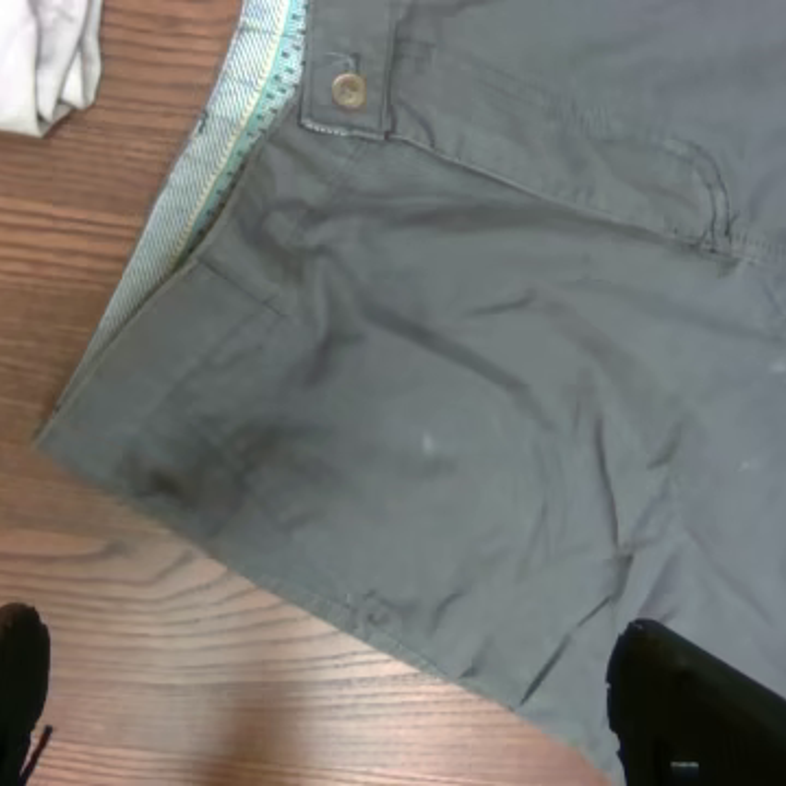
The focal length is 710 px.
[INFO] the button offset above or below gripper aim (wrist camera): 5.6 cm up
